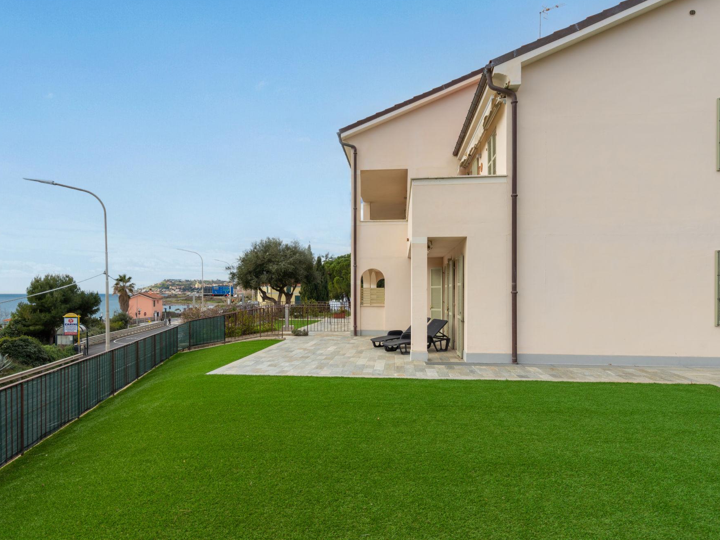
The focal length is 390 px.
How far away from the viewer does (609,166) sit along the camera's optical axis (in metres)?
9.91

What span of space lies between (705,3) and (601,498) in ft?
39.1

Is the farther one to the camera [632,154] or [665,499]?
[632,154]

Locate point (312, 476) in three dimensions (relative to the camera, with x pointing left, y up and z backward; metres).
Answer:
(0.51, -2.17, -4.10)

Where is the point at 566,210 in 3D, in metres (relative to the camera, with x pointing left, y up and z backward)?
(-5.04, 1.46, -9.93)

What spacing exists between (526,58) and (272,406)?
9712 mm

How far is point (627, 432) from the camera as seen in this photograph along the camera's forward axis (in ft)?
17.5

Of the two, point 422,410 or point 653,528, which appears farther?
point 422,410

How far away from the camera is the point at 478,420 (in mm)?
5799

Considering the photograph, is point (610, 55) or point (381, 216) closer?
point (610, 55)

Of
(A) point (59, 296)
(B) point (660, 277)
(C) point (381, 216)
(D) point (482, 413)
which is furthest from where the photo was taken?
(A) point (59, 296)

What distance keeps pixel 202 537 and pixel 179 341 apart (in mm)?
13651

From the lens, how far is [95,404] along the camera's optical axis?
26.4 ft

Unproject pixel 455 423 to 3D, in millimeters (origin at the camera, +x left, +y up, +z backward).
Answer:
(-1345, -2186, -5641)

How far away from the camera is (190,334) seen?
52.1ft

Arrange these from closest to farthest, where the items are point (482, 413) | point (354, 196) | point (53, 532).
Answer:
point (53, 532), point (482, 413), point (354, 196)

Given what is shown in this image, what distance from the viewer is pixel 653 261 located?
9.71 metres

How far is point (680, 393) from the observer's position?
23.6ft

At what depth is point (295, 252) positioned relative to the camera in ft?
112

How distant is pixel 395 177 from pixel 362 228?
2.92 meters

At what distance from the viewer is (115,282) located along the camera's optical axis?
50941 mm

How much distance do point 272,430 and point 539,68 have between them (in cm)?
1023

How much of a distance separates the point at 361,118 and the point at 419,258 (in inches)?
333
